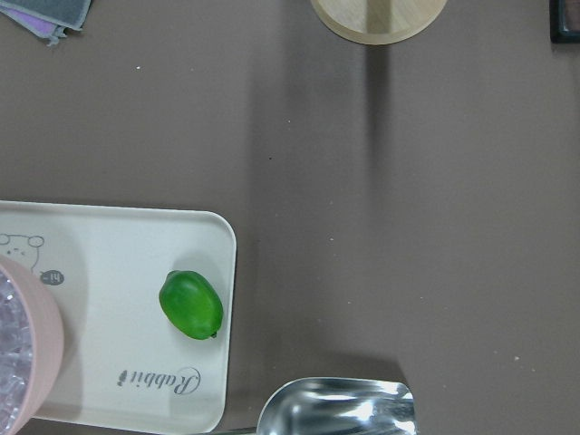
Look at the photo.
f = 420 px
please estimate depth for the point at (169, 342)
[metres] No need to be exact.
0.43 m
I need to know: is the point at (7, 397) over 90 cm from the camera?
no
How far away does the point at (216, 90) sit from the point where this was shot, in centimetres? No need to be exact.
46 cm
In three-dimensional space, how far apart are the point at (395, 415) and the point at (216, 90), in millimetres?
374 mm
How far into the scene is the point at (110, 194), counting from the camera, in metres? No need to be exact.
0.46 m
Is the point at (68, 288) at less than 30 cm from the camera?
no
